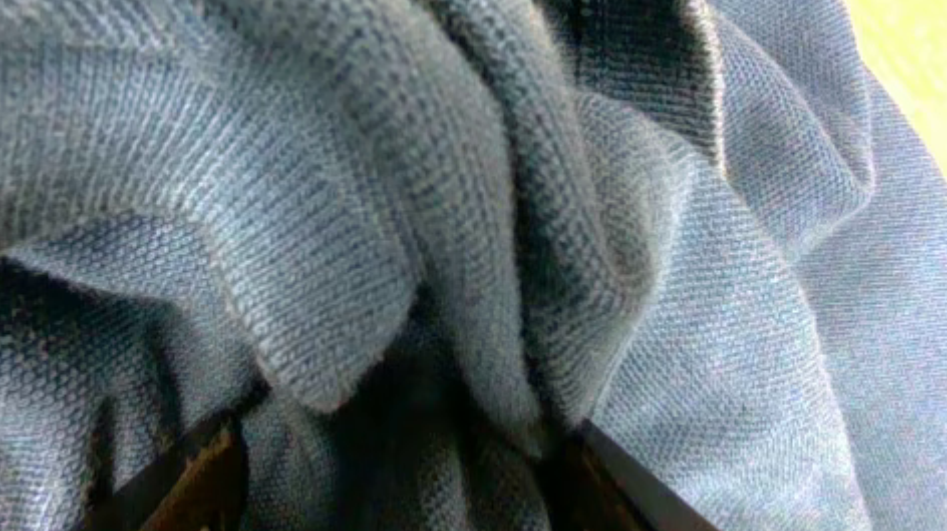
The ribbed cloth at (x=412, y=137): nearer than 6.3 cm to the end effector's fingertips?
yes
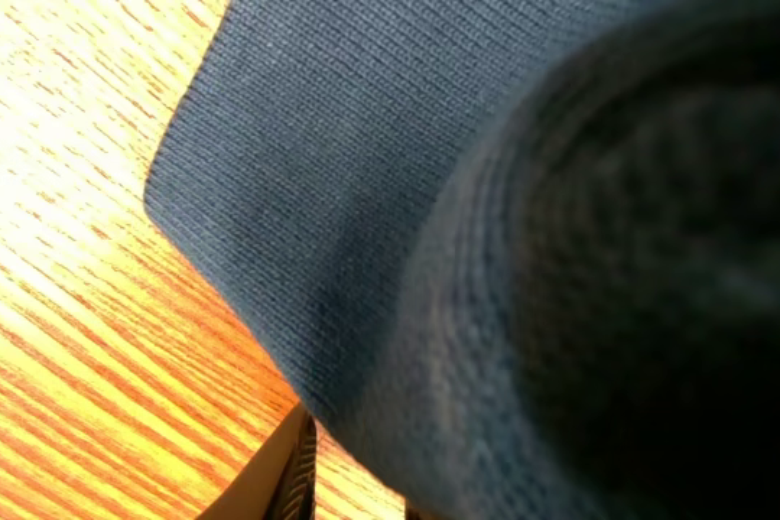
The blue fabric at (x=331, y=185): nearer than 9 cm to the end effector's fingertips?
yes
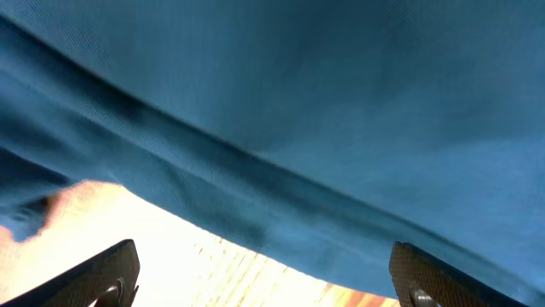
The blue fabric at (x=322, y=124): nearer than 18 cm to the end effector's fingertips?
yes
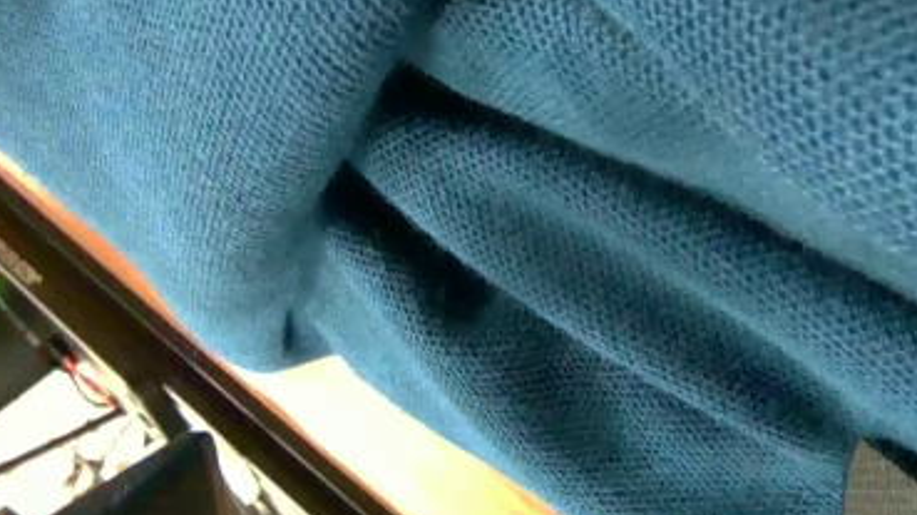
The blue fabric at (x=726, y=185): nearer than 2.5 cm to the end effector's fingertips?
no
